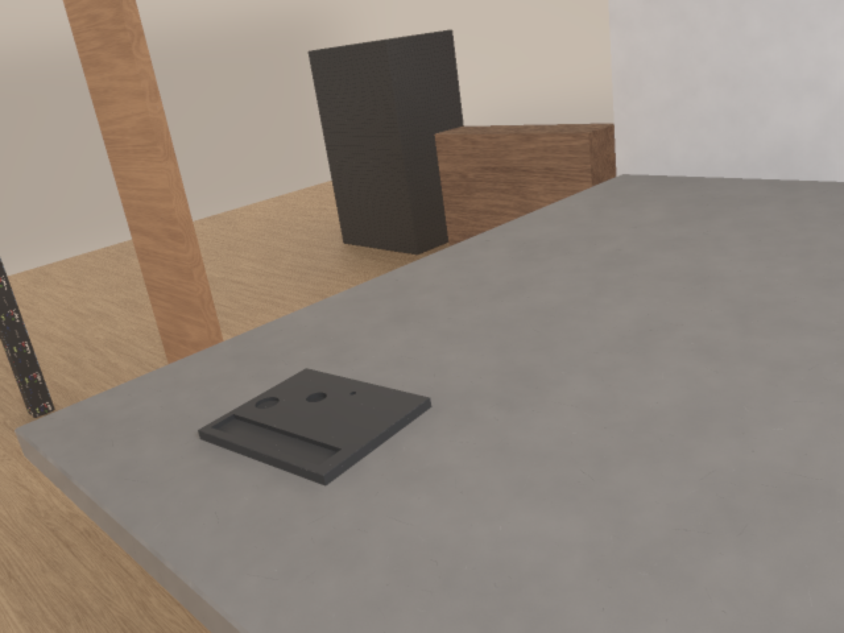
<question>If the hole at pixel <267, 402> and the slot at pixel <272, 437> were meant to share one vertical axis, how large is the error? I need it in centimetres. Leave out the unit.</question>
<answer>6</answer>
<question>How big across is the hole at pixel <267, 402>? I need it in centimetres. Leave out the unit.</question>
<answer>2</answer>
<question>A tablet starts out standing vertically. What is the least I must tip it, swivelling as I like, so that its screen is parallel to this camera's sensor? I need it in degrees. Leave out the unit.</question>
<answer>21</answer>
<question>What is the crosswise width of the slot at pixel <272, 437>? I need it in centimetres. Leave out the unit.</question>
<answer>2</answer>
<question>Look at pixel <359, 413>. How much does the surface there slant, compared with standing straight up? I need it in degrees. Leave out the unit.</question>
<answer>90</answer>
